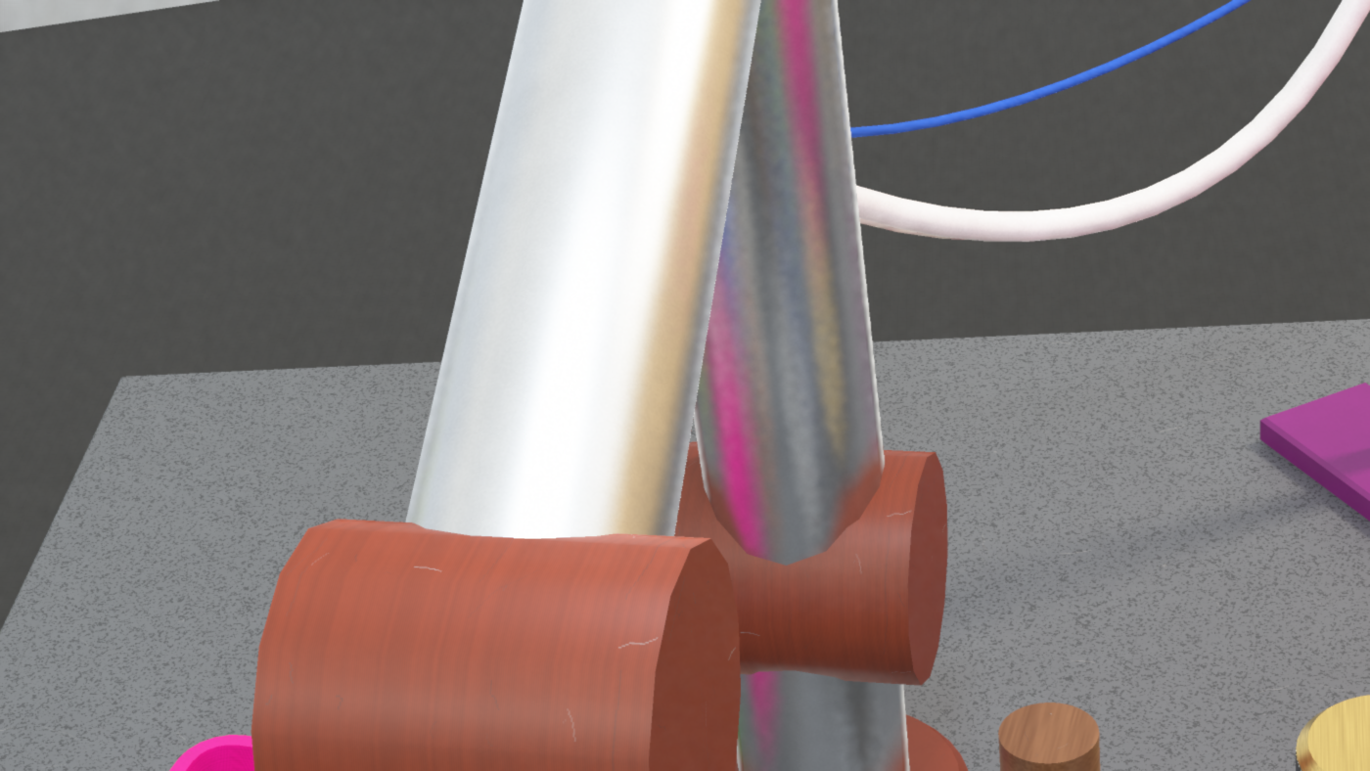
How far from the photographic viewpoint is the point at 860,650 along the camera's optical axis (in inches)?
42.84

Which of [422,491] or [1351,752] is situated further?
[1351,752]

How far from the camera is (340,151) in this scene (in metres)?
3.286

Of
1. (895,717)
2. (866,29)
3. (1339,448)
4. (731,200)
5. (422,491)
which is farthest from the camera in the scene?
(866,29)

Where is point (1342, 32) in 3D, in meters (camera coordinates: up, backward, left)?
(0.152, -1.258, -0.283)

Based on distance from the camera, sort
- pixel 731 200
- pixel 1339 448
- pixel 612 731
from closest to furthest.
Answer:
pixel 612 731
pixel 731 200
pixel 1339 448

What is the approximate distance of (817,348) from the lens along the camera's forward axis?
1029 mm

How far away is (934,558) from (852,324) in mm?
130

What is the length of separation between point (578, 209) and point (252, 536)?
722mm

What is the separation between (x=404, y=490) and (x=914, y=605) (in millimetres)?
448

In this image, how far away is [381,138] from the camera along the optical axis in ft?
10.842

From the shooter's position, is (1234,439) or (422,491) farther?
(1234,439)

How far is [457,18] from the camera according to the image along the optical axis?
3588 mm

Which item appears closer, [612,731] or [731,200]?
[612,731]

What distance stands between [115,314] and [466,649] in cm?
238.5

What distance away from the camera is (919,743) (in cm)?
119.6

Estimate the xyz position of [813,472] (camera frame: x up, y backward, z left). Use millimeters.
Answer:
(-31, -1058, -47)

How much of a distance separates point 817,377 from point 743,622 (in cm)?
11.1

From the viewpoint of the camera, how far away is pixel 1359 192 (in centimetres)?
296.5

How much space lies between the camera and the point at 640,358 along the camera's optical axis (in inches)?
29.20

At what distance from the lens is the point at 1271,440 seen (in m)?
1.423

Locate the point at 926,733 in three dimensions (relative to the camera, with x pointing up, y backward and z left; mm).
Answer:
(-143, -1201, -99)

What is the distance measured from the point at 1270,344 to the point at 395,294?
1577 mm
